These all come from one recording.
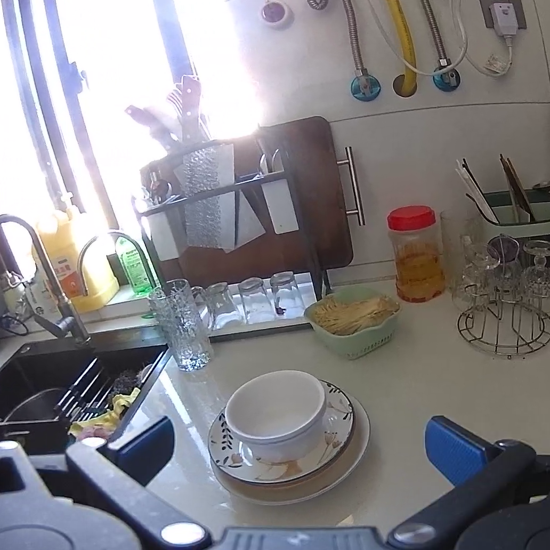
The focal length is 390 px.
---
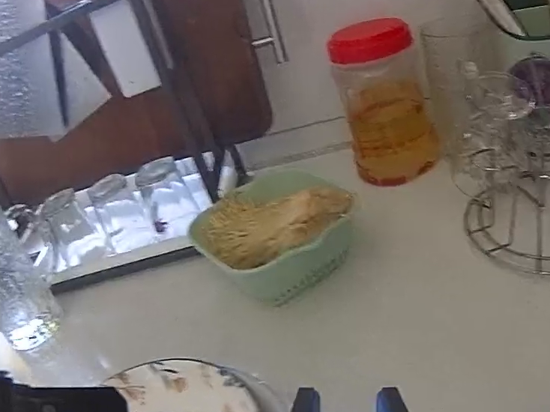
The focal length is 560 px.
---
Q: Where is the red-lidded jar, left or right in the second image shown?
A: right
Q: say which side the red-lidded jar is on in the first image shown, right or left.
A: right
